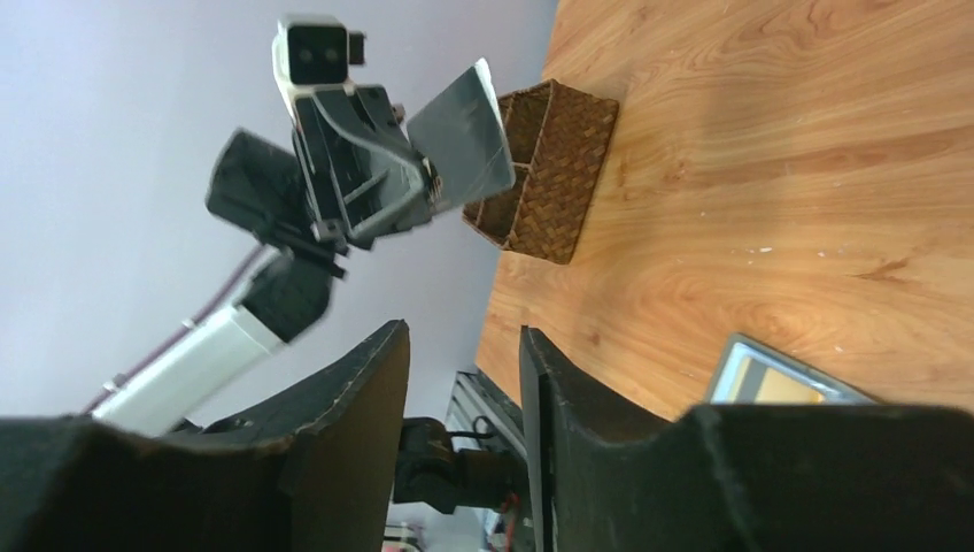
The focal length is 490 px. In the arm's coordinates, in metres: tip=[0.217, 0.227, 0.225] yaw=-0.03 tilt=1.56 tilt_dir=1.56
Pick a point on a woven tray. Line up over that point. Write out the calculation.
Woven tray: at (559, 121)
Where the gripper would land: (937, 428)
Gap right in the picture: about -0.134 m
Gap up in the picture: about 0.370 m
Picture right, in the arm's axes = (cos(yaw), sin(yaw)) = (cos(-0.03), sin(-0.03)) = (1.000, -0.030)
Picture up, in the arm's axes = (-sin(yaw), cos(yaw)) = (0.030, 1.000)
Move = gap right * picture right + gap up * picture up = -0.134 * (1.000, -0.030) + 0.370 * (0.030, 1.000) = (-0.123, 0.374) m
Target = tip + move = (0.217, 0.227) + (-0.123, 0.374) = (0.094, 0.601) m
Distance to move = sqrt((-0.123)^2 + 0.374^2) = 0.394 m
Lined up before moving (within 0.02 m)? 0.394 >= 0.02, so no
